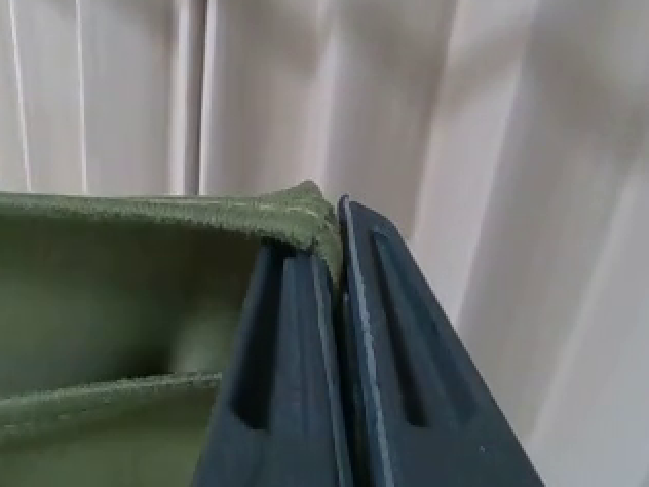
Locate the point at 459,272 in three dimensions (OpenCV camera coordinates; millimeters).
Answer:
(146, 32, 748)

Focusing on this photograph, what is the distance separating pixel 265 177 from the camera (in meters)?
0.79

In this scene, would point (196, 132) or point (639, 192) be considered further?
point (196, 132)

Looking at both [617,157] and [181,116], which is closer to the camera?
[617,157]

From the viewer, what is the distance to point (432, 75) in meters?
0.64

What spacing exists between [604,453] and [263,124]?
504mm

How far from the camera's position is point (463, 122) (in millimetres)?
669

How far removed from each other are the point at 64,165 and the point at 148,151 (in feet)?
0.67

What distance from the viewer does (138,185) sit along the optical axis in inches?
33.98

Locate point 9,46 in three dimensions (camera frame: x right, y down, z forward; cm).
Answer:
(-41.8, -26.1, 86.3)

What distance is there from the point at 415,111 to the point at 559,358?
282 mm

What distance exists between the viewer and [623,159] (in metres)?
0.57

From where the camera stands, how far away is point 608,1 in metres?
0.55

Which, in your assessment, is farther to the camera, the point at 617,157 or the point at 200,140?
the point at 200,140

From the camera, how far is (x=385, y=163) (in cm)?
67.4

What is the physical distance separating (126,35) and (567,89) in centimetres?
47.5

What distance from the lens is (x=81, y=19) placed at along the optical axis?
2.399ft

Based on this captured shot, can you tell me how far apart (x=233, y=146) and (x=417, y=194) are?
0.21 meters

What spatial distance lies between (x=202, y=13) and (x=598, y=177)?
43.6cm

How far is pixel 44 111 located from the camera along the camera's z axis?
921 millimetres

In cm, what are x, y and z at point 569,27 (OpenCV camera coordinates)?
(20.4, -18.0, 57.5)
